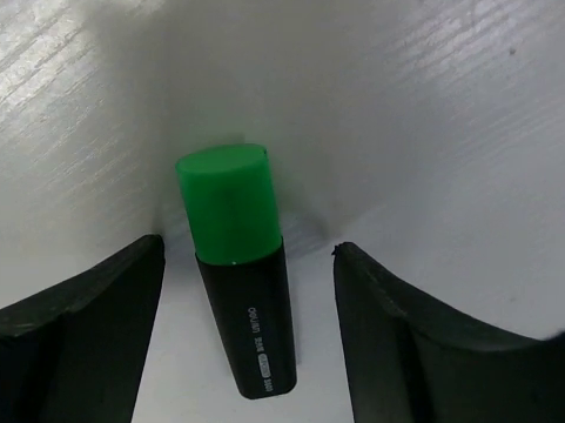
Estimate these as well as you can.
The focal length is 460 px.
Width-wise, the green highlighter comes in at 2.6 centimetres.
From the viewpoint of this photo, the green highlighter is 12.5 centimetres away.
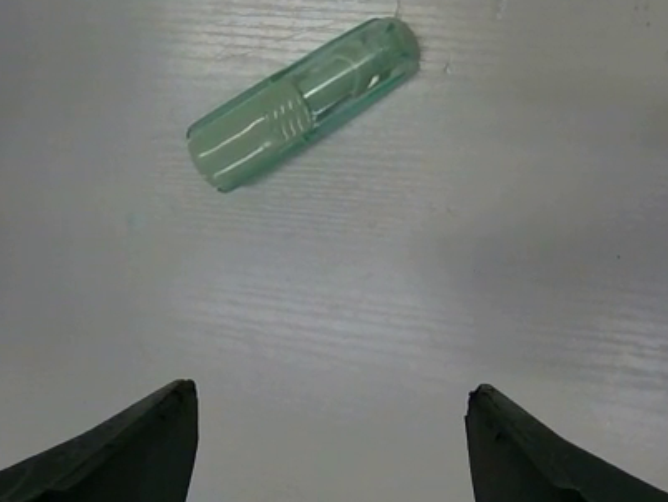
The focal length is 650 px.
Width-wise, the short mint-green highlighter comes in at 2.4 centimetres.
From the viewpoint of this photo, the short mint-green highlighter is 21.1 centimetres away.
